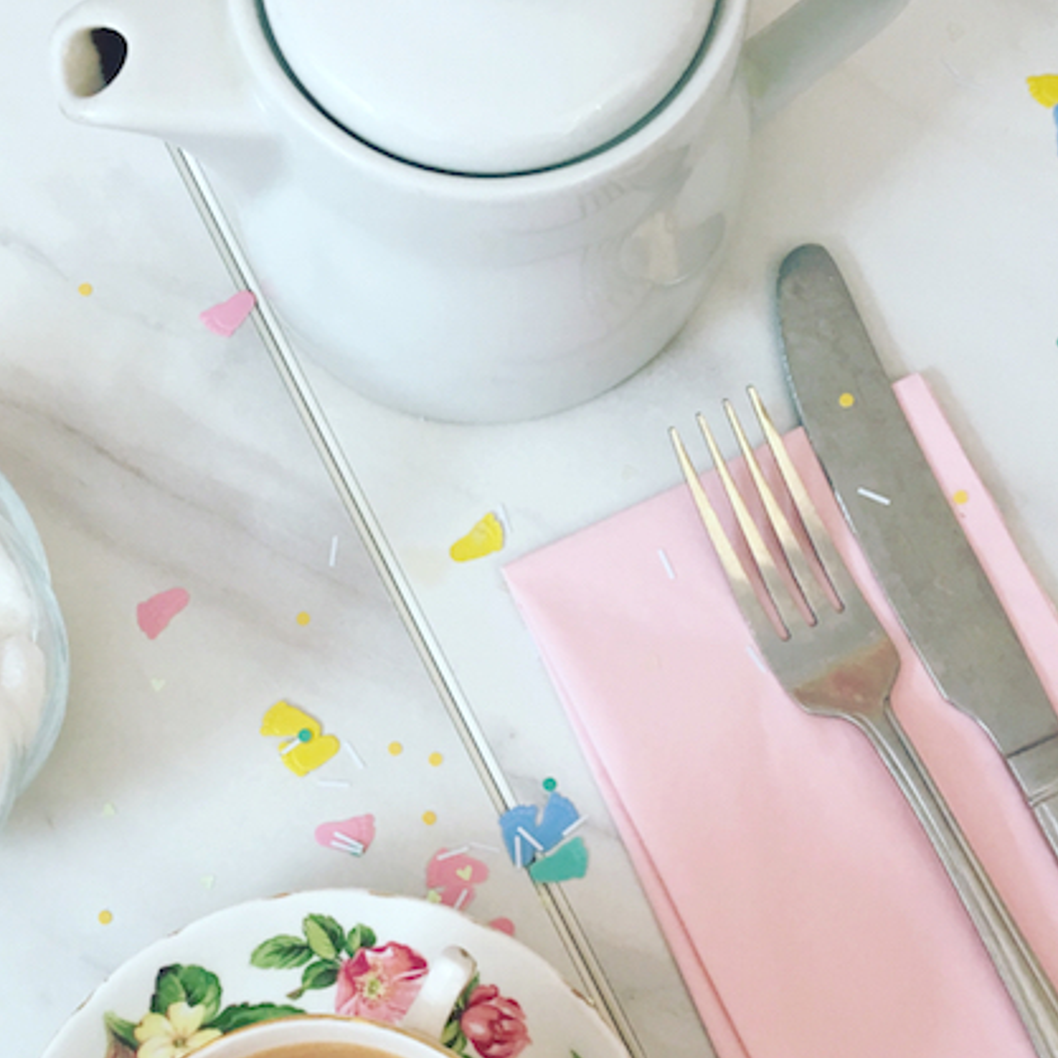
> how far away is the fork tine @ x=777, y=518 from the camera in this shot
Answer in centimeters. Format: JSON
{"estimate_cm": 40.3}
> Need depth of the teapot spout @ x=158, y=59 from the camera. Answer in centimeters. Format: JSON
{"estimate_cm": 33.5}
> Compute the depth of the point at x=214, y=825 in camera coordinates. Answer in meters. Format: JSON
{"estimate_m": 0.414}
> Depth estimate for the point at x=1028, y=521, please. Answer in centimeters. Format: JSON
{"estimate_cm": 41.2}
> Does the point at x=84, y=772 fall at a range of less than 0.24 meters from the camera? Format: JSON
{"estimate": false}
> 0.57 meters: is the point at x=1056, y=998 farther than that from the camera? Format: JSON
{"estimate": false}
